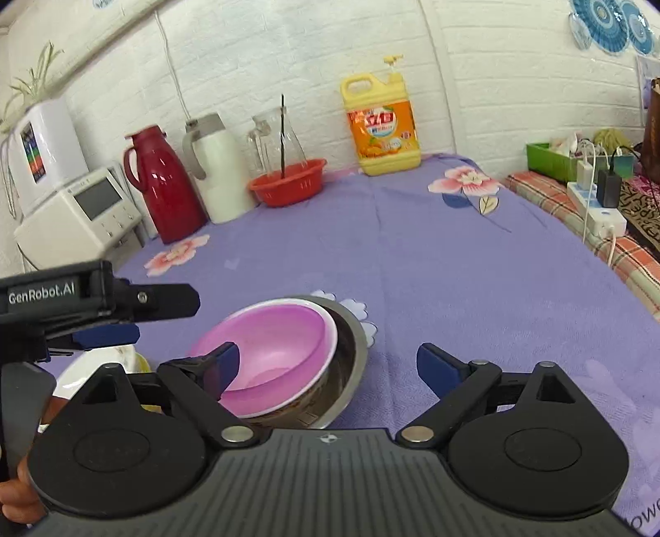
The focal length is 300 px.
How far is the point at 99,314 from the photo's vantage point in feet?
0.296

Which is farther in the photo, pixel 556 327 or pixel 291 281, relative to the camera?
pixel 291 281

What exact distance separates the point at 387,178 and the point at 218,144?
1.233ft

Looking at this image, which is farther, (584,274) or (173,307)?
(584,274)

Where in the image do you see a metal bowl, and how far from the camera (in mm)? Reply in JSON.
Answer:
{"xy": [353, 351], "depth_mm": 171}

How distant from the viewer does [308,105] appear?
0.679 metres

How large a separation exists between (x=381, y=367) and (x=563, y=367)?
135 mm

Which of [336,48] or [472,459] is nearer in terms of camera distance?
[472,459]

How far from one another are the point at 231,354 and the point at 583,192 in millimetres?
658

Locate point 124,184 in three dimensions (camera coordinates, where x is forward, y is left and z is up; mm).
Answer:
(770, 635, 261)

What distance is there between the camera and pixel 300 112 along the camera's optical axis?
2.253 ft

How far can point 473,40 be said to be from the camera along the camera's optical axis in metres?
0.551

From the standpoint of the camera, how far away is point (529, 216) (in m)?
0.323

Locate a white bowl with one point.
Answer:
[325, 326]

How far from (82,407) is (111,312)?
0.181ft

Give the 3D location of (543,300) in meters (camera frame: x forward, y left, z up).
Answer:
(0.214, -0.180, -0.027)

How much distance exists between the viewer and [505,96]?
618mm

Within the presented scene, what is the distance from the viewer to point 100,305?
88 mm

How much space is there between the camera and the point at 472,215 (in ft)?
1.231
